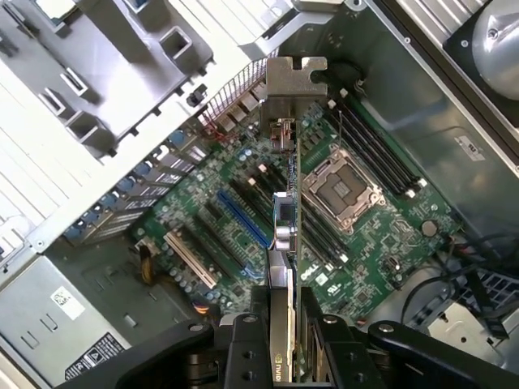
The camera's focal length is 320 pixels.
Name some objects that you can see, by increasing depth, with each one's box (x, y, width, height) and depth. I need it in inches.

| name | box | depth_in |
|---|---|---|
| green motherboard | [133, 100, 327, 220] | 15.7 |
| gray computer side panel | [0, 0, 212, 156] | 15.9 |
| open metal computer case | [0, 0, 519, 387] | 16.0 |

